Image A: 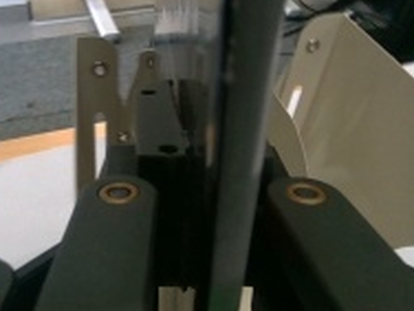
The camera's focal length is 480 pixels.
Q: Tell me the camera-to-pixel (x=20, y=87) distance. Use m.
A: 1.46 m
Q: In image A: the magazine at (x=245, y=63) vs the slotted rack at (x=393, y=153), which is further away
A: The slotted rack
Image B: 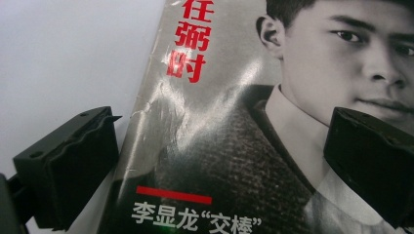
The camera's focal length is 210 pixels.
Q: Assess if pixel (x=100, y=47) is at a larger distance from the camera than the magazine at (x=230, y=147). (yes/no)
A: Yes
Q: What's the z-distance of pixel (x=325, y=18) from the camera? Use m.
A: 0.11 m
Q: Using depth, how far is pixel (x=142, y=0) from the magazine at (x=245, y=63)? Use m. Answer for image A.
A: 2.00 m
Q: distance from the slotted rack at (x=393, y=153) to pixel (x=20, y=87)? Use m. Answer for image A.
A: 1.39 m
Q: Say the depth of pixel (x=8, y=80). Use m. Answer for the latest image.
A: 0.10 m
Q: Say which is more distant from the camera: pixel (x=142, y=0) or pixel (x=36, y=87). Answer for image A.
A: Pixel (x=142, y=0)
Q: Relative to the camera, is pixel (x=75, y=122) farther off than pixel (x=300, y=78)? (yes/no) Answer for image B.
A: No
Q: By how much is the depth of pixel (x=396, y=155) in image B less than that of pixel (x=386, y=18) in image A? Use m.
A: 1.89 m
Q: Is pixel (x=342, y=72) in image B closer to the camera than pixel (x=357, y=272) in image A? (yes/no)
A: No
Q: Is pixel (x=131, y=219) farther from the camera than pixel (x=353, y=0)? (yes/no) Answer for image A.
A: No
